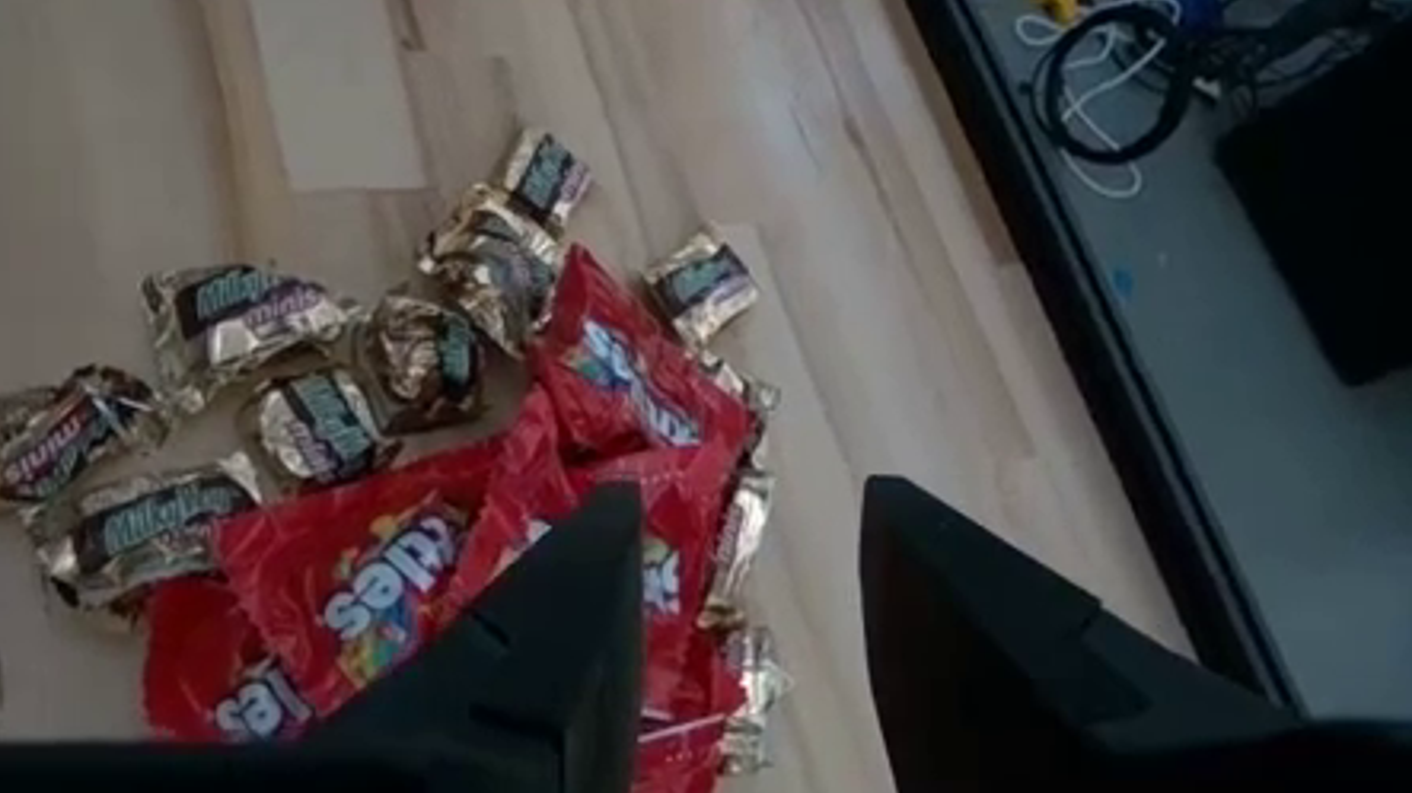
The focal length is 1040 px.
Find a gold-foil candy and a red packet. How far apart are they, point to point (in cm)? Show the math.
Gold-foil candy: pixel (122, 539), depth ≈ 22.6 cm
Red packet: pixel (342, 558), depth ≈ 22.7 cm
Offset in the image plane ≈ 4.8 cm
Depth offset = 22.7 - 22.6 = 0.1 cm
Straight-line distance = sqrt(offset in the image plane^2 + depth offset^2) = sqrt(4.8^2 + 0.1^2) = 4.8 cm
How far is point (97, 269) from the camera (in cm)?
26.3
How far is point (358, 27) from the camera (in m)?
0.330
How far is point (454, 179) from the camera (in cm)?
32.3
